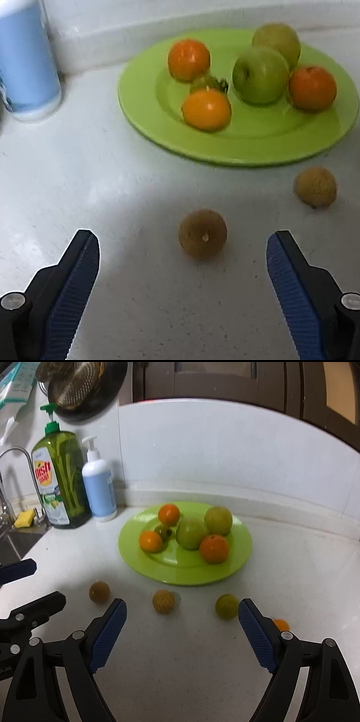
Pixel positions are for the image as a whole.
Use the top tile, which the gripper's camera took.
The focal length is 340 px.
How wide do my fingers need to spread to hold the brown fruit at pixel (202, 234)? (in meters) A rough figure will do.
0.03
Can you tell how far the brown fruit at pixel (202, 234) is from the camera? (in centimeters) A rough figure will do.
18
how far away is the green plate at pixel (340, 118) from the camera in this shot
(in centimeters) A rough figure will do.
25
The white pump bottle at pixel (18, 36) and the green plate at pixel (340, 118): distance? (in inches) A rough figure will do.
11
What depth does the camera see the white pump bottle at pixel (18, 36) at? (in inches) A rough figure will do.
9
